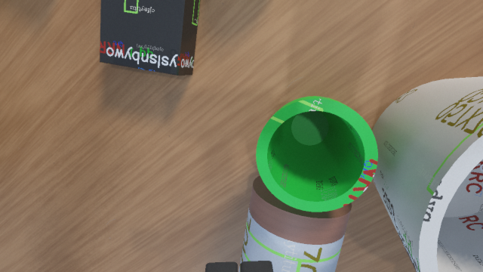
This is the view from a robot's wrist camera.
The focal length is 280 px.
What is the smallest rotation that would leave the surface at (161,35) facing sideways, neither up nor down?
~90 degrees.
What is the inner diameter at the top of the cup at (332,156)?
~4.0 centimetres.
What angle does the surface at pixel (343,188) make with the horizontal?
~89 degrees.
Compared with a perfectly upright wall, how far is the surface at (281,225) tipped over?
~74 degrees.
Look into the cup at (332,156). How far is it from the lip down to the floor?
~6.4 centimetres.
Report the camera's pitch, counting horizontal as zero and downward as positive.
~72 degrees.
